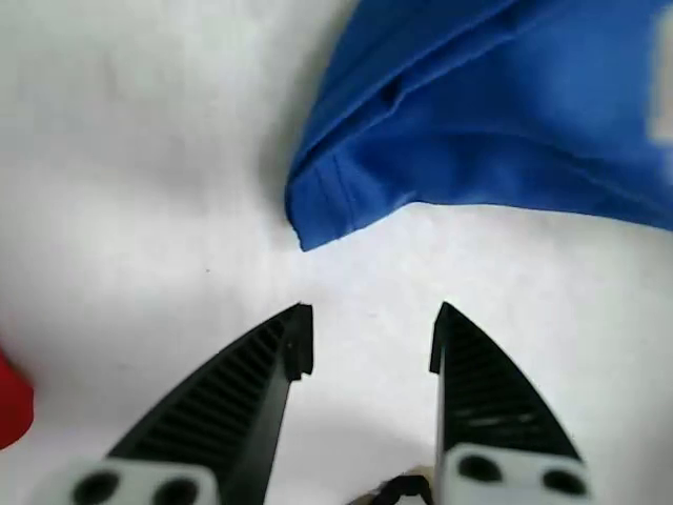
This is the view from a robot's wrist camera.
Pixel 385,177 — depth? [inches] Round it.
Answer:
6 in
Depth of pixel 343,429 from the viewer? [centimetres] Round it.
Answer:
21 cm
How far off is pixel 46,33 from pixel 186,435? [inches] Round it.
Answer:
5 in
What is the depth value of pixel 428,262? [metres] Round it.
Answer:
0.17 m
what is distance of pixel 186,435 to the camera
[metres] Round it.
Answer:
0.09 m
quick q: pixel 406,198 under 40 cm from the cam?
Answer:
Yes
